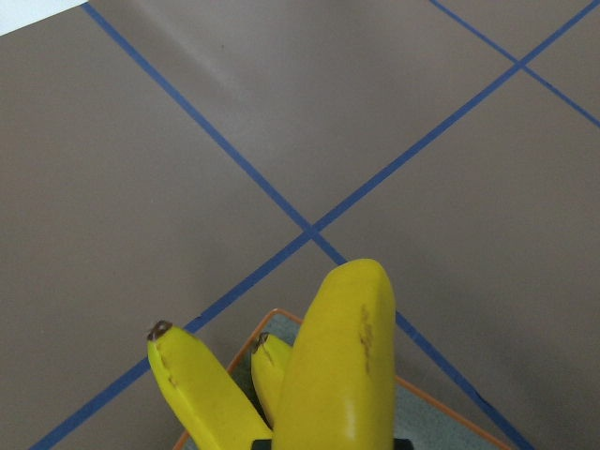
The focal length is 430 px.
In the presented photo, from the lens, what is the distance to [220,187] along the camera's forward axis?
44.0 centimetres

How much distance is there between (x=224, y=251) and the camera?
410 millimetres

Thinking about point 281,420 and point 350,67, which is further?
point 350,67

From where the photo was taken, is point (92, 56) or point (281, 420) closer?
point (281, 420)

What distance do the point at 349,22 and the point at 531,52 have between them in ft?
0.860

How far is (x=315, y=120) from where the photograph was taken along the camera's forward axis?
0.497m

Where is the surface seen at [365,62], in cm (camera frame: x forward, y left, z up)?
(55.1, -8.2, 20.8)

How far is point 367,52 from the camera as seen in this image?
0.558m

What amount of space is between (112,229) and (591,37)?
71.6cm

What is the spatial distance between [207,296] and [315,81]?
291 millimetres

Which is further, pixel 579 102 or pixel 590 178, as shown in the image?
pixel 579 102

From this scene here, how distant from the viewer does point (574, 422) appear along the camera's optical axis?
38.8 cm

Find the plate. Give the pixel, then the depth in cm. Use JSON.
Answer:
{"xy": [286, 317], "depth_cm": 32.7}

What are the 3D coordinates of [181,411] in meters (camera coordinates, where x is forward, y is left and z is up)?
(0.259, 0.071, -0.110)

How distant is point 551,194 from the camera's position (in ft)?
1.644

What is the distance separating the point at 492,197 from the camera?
0.486m

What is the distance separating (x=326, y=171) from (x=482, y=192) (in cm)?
17.7

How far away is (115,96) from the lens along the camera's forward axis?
18.50 inches
